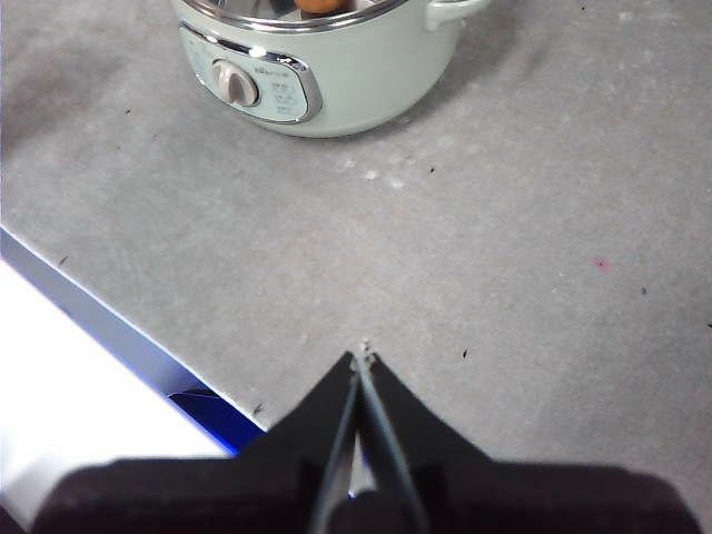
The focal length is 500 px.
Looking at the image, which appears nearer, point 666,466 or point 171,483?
point 171,483

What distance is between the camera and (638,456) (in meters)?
0.347

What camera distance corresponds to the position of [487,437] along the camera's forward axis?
35.8 cm

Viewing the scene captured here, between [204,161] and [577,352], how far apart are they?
35.6cm

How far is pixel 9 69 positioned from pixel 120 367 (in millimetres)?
356

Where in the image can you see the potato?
(323, 6)

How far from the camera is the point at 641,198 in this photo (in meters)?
0.419

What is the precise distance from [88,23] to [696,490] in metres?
0.689

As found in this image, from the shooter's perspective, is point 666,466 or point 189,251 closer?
point 666,466

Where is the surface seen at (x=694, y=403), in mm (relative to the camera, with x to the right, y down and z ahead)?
(234, 98, 357)

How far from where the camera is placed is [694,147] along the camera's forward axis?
0.433 meters

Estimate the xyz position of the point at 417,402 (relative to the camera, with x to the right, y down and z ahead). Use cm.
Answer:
(1.0, 2.7, 9.8)

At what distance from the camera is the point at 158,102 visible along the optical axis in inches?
19.25

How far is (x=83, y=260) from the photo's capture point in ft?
1.412

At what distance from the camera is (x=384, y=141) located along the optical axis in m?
0.458

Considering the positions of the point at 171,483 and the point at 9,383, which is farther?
the point at 9,383

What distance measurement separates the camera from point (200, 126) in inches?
18.76

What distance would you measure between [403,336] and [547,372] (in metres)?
0.109
